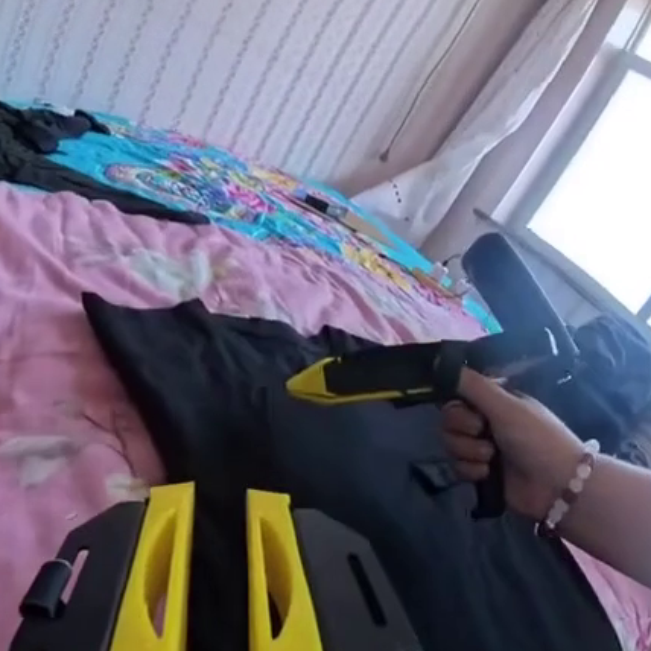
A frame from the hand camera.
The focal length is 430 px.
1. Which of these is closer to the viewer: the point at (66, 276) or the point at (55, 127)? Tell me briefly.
The point at (66, 276) is nearer the lens.
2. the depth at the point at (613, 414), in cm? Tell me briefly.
It's roughly 71.7 cm from the lens.
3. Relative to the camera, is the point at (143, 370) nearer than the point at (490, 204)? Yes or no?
Yes.
